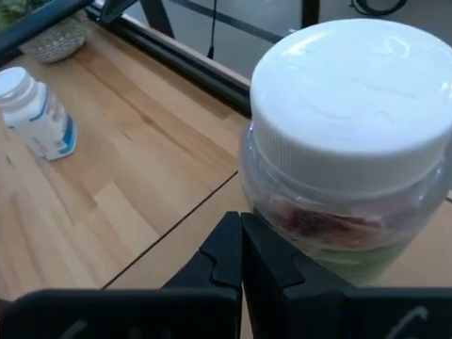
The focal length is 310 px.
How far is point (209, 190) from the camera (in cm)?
25.5
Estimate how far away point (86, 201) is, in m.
0.276
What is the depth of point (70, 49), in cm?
40.7
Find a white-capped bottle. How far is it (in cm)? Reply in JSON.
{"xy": [33, 112], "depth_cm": 26.9}
